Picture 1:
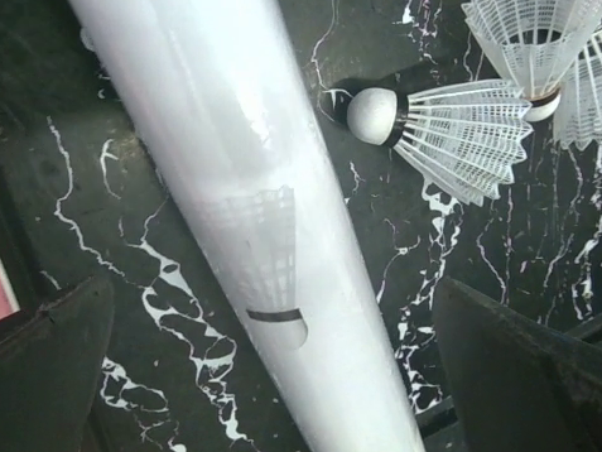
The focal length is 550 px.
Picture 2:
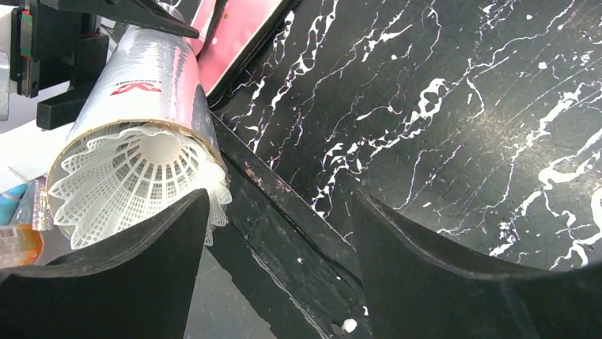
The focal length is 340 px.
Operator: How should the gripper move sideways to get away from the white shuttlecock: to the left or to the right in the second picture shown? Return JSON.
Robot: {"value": "right"}
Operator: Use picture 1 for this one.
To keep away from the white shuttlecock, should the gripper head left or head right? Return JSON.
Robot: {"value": "left"}
